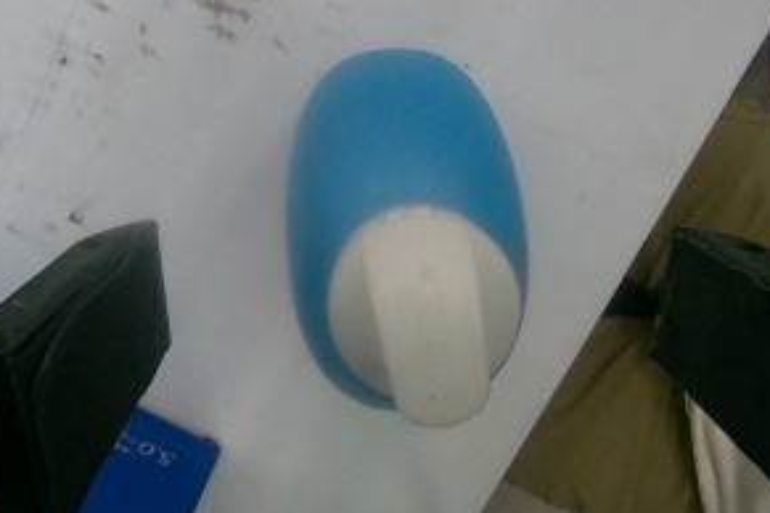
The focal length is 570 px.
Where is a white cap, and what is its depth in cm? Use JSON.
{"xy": [427, 318], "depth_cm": 8.8}
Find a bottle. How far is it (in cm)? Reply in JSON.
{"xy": [400, 157], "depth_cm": 10.8}
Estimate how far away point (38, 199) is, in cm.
28.3
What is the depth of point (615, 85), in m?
0.274
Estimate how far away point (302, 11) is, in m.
0.270
